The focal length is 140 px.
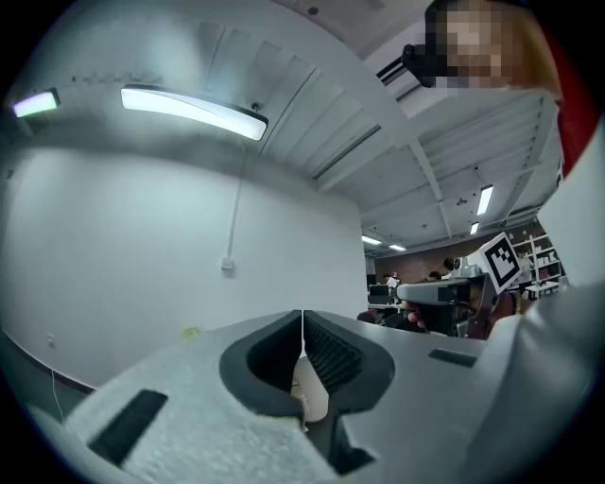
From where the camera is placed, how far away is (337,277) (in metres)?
1.812

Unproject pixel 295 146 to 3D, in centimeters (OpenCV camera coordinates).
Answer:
(-9.1, -107.7, 148.5)

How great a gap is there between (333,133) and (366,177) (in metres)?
0.939

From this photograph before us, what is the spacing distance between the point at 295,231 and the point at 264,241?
0.400m

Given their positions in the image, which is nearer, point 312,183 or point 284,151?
point 284,151

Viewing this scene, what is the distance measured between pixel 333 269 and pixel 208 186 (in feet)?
5.531

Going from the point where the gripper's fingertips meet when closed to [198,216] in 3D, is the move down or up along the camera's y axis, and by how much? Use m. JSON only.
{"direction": "up", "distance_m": 0.255}

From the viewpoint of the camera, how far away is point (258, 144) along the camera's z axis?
1415 millimetres

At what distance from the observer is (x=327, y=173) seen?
72.85 inches

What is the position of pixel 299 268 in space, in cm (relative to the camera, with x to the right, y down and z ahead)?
(-4.3, 31.7, 151.3)

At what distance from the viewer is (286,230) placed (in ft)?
5.049

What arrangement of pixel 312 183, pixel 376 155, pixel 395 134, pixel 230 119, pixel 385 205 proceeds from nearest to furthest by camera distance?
pixel 230 119, pixel 395 134, pixel 376 155, pixel 312 183, pixel 385 205

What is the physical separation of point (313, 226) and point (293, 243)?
1.277 ft

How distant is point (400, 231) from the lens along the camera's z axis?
4010 millimetres

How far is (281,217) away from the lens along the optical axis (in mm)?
1538

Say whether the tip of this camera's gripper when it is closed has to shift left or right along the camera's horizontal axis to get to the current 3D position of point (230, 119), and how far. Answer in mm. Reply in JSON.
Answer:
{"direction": "left", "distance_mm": 527}

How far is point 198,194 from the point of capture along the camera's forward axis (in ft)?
3.524

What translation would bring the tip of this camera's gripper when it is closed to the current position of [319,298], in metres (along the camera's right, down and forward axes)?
(0.175, 0.626, 1.461)

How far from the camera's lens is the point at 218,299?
100.0cm

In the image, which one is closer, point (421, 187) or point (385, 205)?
point (421, 187)

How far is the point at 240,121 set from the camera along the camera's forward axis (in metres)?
0.798

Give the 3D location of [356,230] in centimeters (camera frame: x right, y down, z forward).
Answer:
(92.0, -16.2, 235.7)

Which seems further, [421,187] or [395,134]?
[421,187]

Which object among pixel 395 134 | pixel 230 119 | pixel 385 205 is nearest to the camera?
pixel 230 119

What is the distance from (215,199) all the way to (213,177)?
25.3 cm

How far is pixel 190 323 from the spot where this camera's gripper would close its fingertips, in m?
1.263

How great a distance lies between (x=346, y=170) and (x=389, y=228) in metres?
3.052
